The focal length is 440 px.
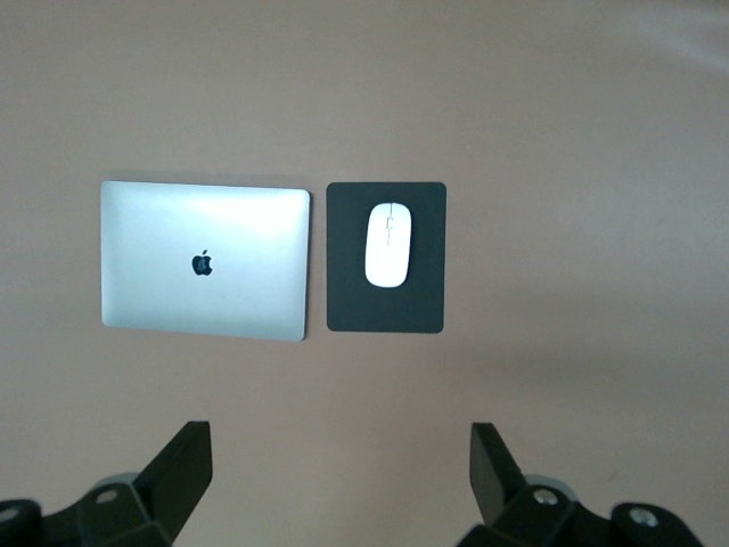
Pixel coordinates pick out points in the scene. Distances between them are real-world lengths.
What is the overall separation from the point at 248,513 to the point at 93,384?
1.003 feet

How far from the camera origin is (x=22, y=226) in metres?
0.65

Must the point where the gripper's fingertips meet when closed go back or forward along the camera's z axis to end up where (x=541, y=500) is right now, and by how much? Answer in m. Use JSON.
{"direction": "back", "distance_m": 0.061}

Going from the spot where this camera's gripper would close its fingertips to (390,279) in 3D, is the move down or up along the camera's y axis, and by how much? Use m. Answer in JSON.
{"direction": "up", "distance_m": 0.060}

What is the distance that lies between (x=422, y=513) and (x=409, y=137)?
1.775ft

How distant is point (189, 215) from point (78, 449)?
407mm

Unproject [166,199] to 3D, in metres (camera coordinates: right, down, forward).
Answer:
(-0.286, -0.111, 0.624)

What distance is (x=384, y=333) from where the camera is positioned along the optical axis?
0.63m

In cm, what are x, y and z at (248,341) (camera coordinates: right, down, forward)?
(-17.3, 9.1, 64.0)

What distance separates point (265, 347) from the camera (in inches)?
25.17

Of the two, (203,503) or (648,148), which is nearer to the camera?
(648,148)

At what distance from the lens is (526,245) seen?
601 mm

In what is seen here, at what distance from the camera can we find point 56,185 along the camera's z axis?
63.7 cm

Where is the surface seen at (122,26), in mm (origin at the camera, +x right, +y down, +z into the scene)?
(-342, -351, 610)

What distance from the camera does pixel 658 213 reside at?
58.5cm

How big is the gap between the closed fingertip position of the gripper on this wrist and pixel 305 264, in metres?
0.47

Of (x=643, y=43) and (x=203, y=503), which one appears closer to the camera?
(x=643, y=43)

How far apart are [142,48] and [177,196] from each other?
0.689 feet

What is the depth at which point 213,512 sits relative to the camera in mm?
671

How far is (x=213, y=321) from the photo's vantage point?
25.10 inches

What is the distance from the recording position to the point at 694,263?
58.9 cm

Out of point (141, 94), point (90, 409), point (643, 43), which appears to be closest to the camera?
point (643, 43)

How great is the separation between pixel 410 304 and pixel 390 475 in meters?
0.26

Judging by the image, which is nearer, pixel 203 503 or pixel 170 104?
pixel 170 104

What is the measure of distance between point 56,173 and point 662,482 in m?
0.97

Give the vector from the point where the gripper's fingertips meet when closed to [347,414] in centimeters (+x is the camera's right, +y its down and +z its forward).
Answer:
(-1.9, 13.5, 47.7)

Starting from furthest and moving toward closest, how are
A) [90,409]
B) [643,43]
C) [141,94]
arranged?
[90,409] → [141,94] → [643,43]
